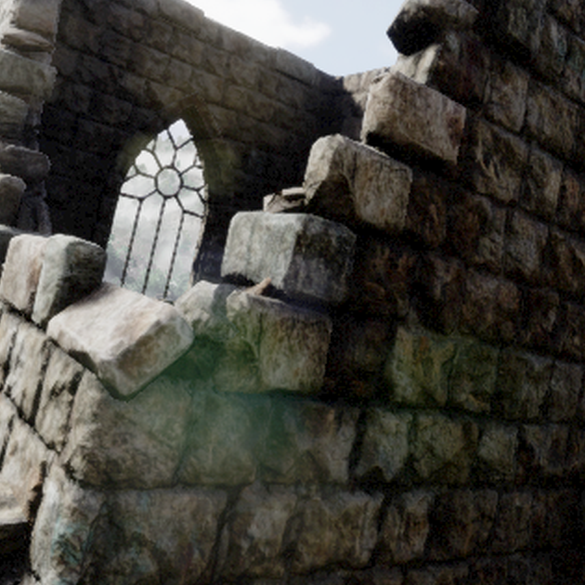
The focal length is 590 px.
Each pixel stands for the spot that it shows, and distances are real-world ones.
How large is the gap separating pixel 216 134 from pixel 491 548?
21.1 ft

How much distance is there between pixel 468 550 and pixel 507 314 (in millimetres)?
1385

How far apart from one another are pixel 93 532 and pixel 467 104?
110 inches

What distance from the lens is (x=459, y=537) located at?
3.78 m

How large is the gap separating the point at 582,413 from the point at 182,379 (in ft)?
10.6

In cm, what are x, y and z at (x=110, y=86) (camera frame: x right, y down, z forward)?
(-246, -278, 749)

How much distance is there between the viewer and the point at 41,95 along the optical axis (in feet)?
17.2

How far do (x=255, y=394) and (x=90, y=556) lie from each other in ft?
2.92

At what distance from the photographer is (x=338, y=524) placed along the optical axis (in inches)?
123

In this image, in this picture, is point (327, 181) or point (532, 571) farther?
point (532, 571)

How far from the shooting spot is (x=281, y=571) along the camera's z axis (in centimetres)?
292

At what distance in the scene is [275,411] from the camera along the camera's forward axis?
2.76 meters

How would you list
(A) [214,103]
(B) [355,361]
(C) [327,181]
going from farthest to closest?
(A) [214,103] > (B) [355,361] > (C) [327,181]

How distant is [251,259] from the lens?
111 inches

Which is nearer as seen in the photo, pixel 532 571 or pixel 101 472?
pixel 101 472

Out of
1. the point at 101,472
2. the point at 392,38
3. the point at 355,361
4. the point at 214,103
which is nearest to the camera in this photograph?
the point at 101,472

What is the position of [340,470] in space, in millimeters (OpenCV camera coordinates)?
(211, 843, 3081)

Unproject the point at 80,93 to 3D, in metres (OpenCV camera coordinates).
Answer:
(-2.78, -2.61, 7.25)

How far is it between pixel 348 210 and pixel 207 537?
154 centimetres

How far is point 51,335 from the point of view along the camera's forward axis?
2.60m

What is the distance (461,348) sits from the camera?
3.58 metres

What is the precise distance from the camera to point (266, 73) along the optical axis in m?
9.08
